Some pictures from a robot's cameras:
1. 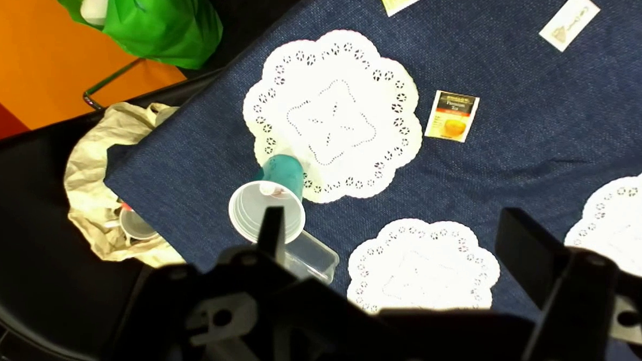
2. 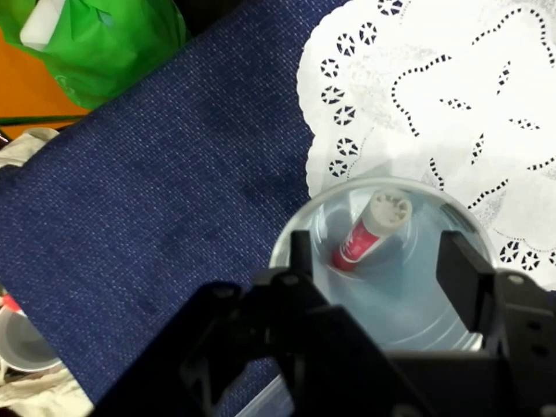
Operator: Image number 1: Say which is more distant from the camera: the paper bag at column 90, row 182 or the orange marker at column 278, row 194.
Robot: paper bag
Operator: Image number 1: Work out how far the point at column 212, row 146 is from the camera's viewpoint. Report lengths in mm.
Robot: 588
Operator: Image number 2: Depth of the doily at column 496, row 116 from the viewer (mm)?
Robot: 267
